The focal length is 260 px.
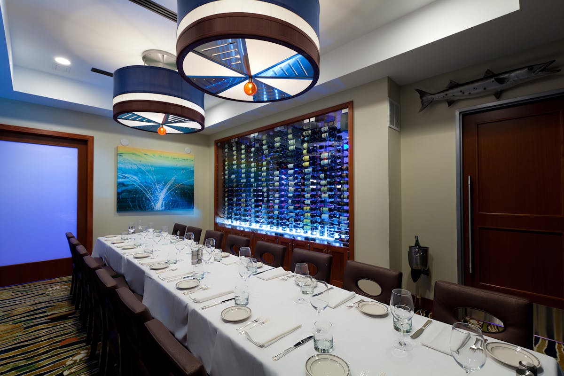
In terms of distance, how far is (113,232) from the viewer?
183 inches

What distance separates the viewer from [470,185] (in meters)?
2.76

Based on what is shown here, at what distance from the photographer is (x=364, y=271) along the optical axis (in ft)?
6.33

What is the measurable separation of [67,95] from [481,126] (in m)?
5.54

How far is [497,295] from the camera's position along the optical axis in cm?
135

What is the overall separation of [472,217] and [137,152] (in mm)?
5329

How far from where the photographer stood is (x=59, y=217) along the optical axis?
4.28 metres

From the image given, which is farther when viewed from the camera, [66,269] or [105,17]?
[66,269]

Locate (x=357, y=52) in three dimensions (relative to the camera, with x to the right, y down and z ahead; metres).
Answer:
(0.85, -1.51, 2.89)

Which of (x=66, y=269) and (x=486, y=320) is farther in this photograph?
(x=66, y=269)

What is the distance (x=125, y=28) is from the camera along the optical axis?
8.95 ft

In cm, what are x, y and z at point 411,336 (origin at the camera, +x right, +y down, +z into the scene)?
(58, 66, 115)

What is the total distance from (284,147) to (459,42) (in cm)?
253

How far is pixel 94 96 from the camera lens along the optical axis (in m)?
4.14

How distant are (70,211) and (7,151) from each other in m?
1.20

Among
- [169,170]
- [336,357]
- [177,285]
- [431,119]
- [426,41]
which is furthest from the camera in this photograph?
[169,170]

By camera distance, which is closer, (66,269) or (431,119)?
(431,119)

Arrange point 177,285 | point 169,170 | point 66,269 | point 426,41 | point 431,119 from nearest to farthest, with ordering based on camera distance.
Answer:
point 177,285 < point 426,41 < point 431,119 < point 66,269 < point 169,170

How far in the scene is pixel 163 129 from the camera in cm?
308

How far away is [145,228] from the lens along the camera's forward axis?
4.76 m

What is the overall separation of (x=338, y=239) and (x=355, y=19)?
2.52 meters

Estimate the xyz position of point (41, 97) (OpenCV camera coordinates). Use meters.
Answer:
(-3.48, -1.31, 3.72)

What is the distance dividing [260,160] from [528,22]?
360 cm
